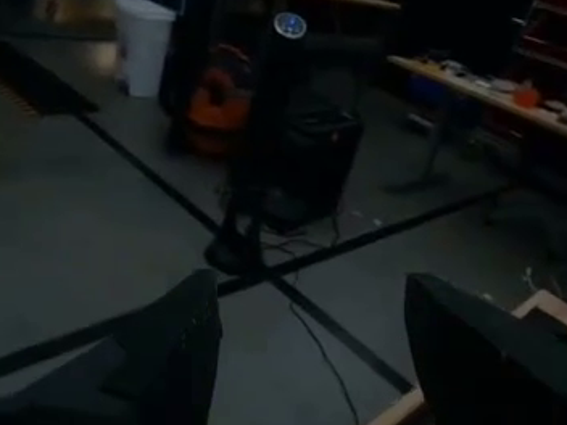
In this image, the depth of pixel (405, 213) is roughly 308.4cm.
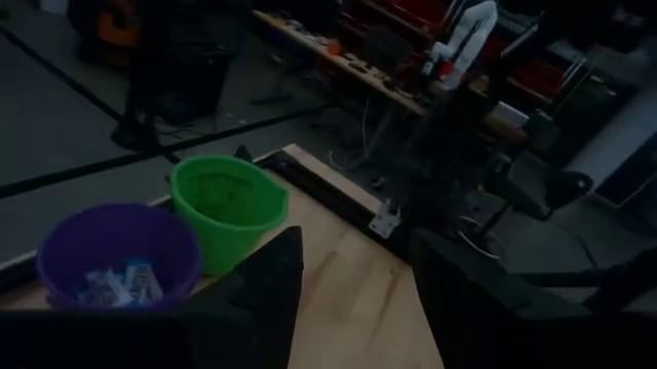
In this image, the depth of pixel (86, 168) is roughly 168.8cm.
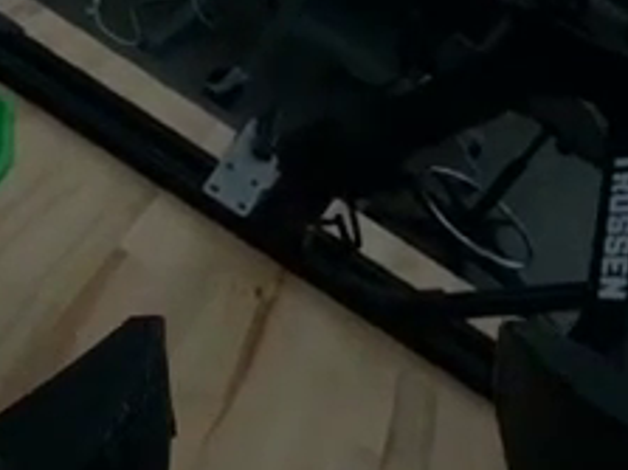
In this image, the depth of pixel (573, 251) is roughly 354.7cm.
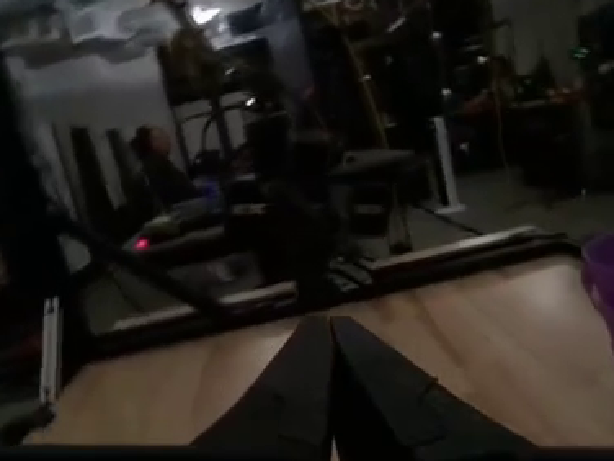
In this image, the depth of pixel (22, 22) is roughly 469.7cm.
